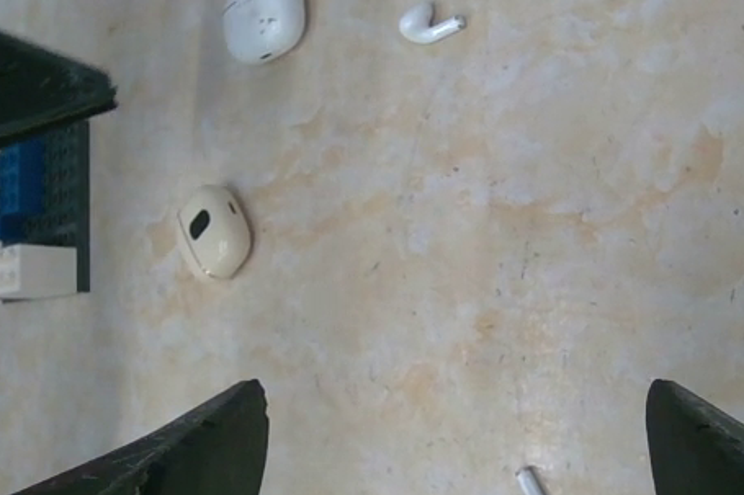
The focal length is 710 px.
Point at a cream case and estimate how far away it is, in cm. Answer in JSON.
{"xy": [213, 231], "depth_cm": 39.0}
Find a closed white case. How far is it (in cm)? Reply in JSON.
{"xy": [264, 17], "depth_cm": 37.1}
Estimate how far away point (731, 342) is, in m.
0.25
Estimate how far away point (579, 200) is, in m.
0.29
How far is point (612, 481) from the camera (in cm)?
27.4
